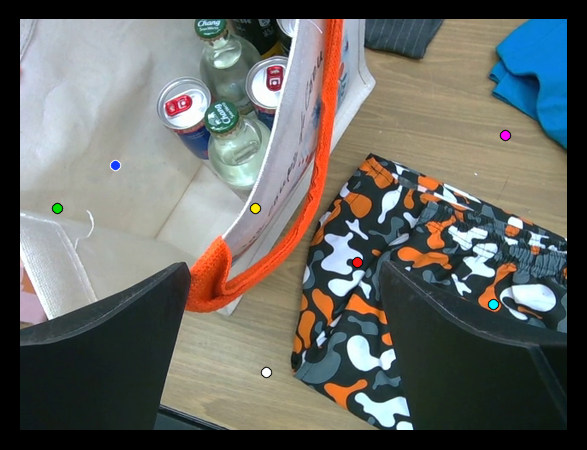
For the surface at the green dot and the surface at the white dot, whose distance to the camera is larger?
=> The surface at the white dot.
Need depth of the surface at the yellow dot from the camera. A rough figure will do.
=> 0.18 metres.
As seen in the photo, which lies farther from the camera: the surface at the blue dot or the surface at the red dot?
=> The surface at the red dot.
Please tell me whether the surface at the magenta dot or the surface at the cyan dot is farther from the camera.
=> The surface at the magenta dot.
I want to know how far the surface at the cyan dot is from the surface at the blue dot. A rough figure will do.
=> 0.39 metres.
